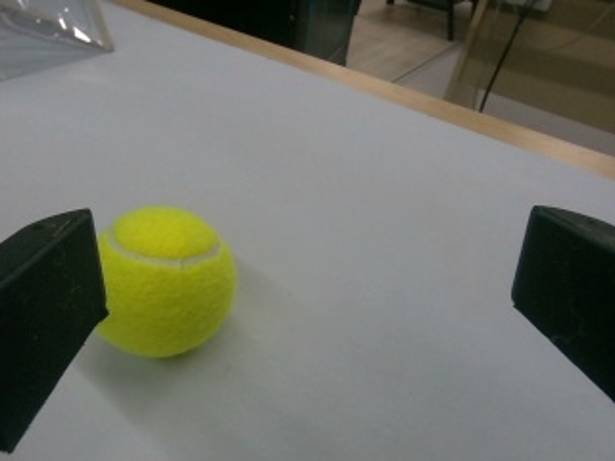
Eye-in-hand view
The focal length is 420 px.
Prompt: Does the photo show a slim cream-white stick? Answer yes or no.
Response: no

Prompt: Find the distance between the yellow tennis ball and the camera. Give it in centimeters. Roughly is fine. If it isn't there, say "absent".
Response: Roughly 15 cm.

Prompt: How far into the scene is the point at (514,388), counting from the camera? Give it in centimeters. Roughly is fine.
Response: 20 cm, roughly.

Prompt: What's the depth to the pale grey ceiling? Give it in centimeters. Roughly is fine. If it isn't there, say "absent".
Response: absent

